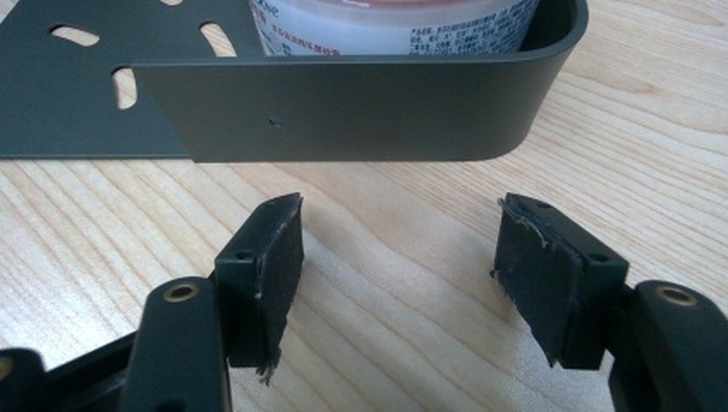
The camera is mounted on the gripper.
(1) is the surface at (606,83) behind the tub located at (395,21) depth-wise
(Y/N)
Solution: Y
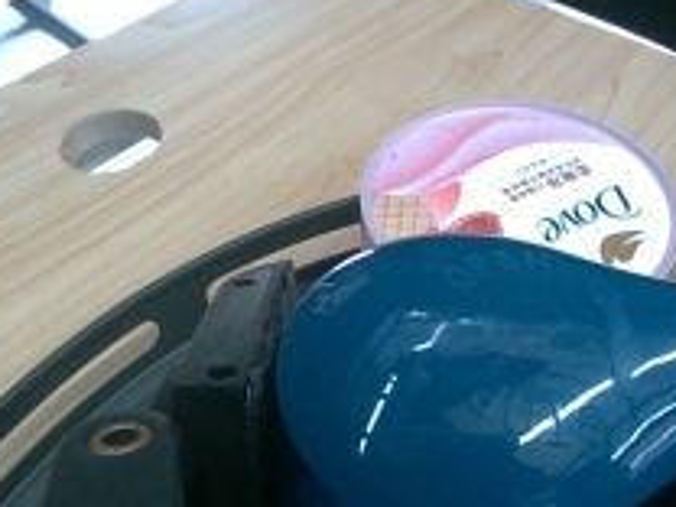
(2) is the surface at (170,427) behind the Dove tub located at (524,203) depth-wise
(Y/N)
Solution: N
